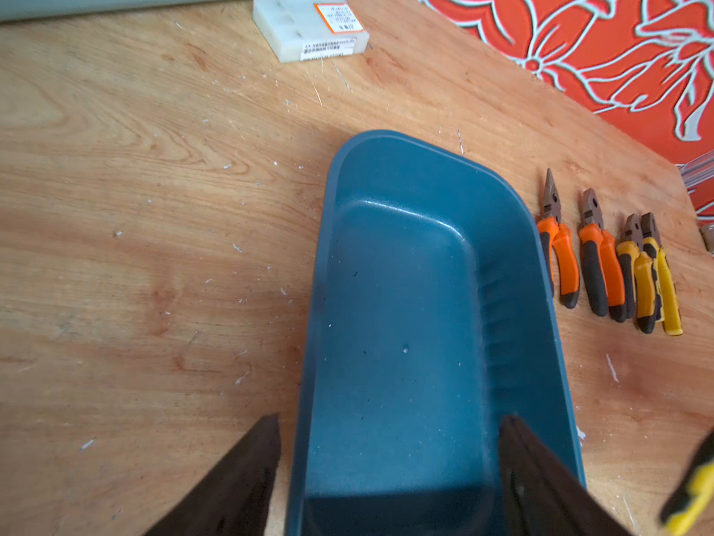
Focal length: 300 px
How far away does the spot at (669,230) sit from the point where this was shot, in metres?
0.452
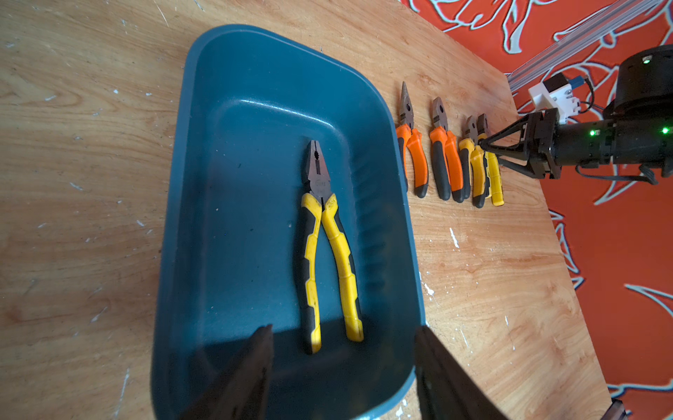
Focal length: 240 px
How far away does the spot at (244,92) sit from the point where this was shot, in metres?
0.208
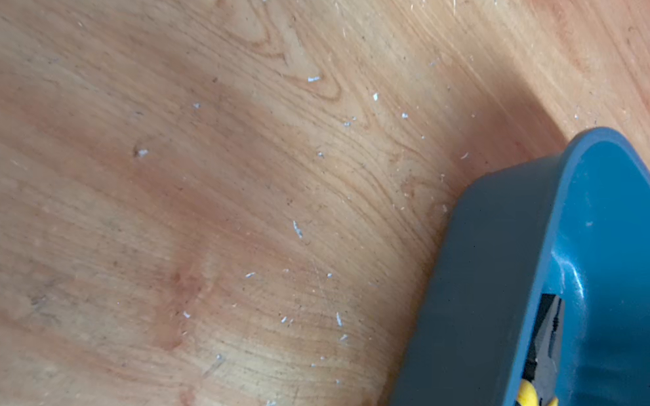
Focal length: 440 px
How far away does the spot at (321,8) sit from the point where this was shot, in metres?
0.190
